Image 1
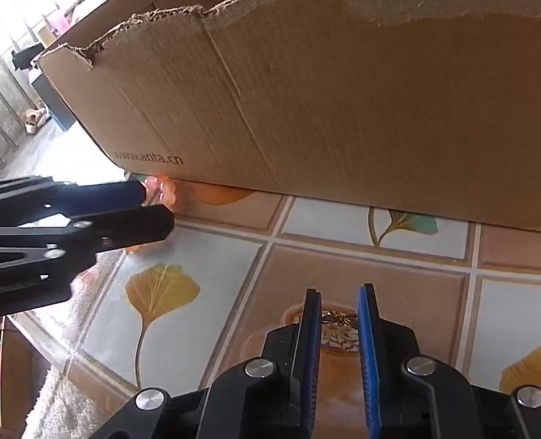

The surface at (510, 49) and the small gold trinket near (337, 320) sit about 11.8 centimetres from each other.
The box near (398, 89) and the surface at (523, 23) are 4.6 centimetres apart.
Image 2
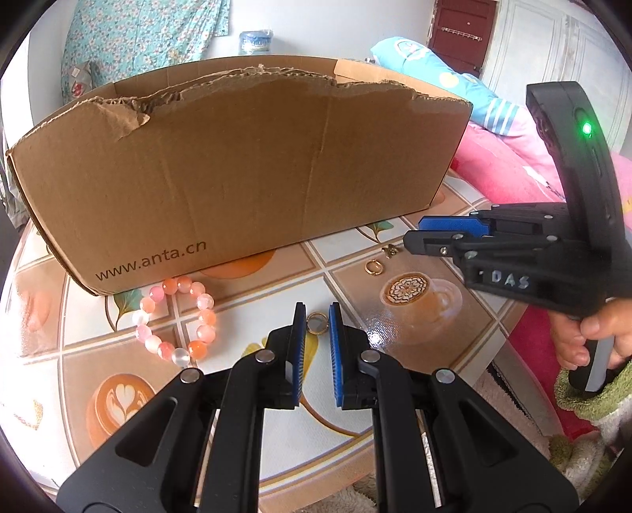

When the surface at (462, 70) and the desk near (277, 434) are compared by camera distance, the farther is the surface at (462, 70).
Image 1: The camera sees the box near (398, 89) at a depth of 10.3 centimetres.
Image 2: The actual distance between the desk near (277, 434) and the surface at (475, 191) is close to 31.6 centimetres.
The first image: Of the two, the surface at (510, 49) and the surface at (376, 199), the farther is the surface at (376, 199).
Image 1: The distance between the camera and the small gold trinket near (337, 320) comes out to 14.2 centimetres.
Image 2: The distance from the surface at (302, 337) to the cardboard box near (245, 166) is 8.0 centimetres.
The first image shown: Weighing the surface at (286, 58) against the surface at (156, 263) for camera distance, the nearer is the surface at (286, 58).
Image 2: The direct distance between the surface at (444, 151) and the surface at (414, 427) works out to 18.8 centimetres.
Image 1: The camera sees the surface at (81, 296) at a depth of 20.5 centimetres.
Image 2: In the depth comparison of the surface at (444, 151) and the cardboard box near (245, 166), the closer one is the cardboard box near (245, 166).
